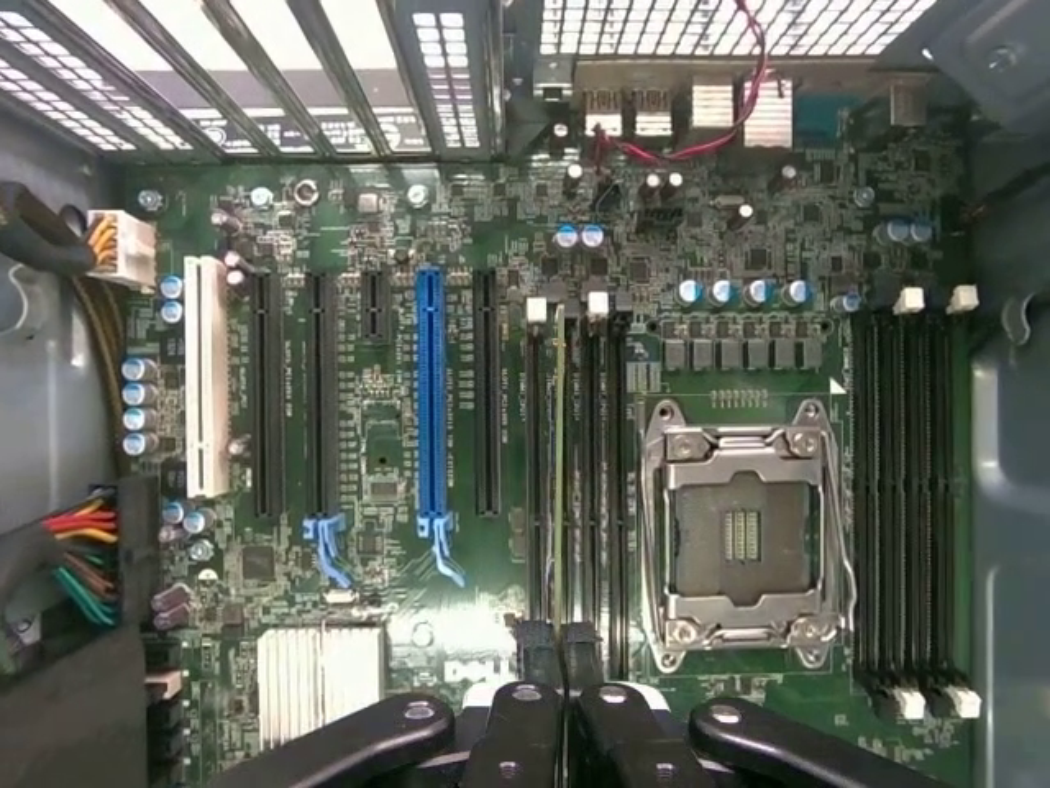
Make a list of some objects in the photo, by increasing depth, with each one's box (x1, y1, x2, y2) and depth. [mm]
- red wire: [596, 0, 769, 167], 204 mm
- multicolored cable bundle: [43, 488, 118, 627], 208 mm
- multicolored cable bundle: [85, 215, 118, 271], 213 mm
- white expansion slot: [184, 256, 230, 499], 228 mm
- black memory slot: [305, 273, 340, 515], 233 mm
- black memory slot: [251, 271, 285, 517], 233 mm
- blue expansion slot: [415, 268, 464, 588], 234 mm
- black memory slot: [361, 271, 392, 343], 234 mm
- silver heatsink: [256, 627, 386, 749], 234 mm
- black memory slot: [472, 271, 502, 517], 242 mm
- black memory slot: [899, 315, 934, 683], 242 mm
- black memory slot: [876, 315, 904, 683], 242 mm
- black memory slot: [604, 318, 630, 680], 242 mm
- black memory slot: [851, 312, 879, 688], 243 mm
- black memory slot: [579, 323, 602, 622], 243 mm
- black memory slot: [525, 328, 548, 621], 243 mm
- green motherboard: [126, 121, 973, 785], 243 mm
- black memory slot: [929, 318, 958, 675], 243 mm
- silver CPU socket: [640, 399, 856, 671], 243 mm

